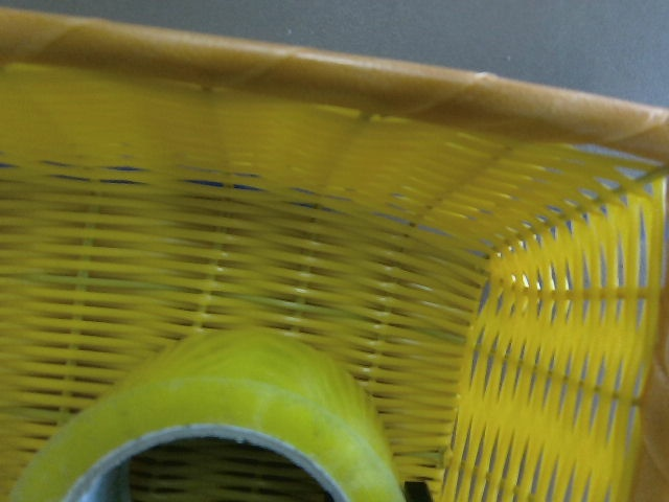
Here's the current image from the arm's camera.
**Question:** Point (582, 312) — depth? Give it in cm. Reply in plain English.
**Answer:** Depth: 14.4 cm.

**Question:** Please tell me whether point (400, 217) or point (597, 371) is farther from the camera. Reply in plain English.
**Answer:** Point (400, 217) lies farther out.

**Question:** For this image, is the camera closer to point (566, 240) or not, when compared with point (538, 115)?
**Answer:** No.

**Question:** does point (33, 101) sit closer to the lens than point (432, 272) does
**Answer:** Yes.

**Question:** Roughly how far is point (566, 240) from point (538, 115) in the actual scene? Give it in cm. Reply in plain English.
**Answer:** Close to 5.0 cm.

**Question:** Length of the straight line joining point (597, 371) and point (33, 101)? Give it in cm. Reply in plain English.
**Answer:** Close to 16.7 cm.

